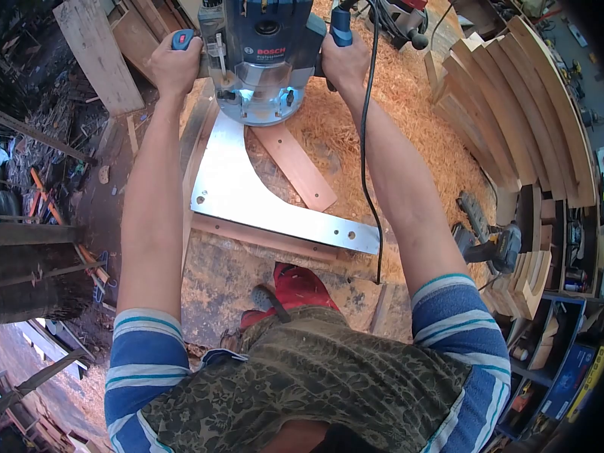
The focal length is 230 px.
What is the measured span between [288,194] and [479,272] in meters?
0.649

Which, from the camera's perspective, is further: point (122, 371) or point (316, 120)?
point (316, 120)

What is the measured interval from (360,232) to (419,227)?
0.172 m

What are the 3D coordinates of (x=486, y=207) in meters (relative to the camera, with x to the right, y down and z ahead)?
(0.625, -0.058, 0.599)

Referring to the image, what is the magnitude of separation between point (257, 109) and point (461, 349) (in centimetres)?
45.6

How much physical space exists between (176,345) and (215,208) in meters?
0.248

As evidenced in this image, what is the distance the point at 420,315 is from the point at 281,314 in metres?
0.416

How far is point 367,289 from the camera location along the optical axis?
4.709ft

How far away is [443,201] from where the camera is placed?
520 millimetres

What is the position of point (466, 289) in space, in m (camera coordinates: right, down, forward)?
(0.180, 0.068, 0.199)

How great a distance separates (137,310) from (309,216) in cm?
31.2

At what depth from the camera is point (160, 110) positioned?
256 mm

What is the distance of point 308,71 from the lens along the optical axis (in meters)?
0.327

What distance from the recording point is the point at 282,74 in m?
0.308

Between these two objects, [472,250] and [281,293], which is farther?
[281,293]

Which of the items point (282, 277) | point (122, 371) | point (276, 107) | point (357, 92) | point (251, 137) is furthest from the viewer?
point (282, 277)

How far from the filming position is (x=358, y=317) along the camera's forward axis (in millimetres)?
1423

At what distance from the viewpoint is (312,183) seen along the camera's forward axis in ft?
1.523

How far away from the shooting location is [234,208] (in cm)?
38.8

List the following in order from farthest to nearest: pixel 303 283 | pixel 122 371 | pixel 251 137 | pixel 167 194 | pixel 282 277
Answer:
1. pixel 282 277
2. pixel 303 283
3. pixel 251 137
4. pixel 167 194
5. pixel 122 371

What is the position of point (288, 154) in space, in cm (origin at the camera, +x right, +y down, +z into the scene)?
(-2.5, -14.6, 45.8)

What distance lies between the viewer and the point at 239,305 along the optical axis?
4.185 ft
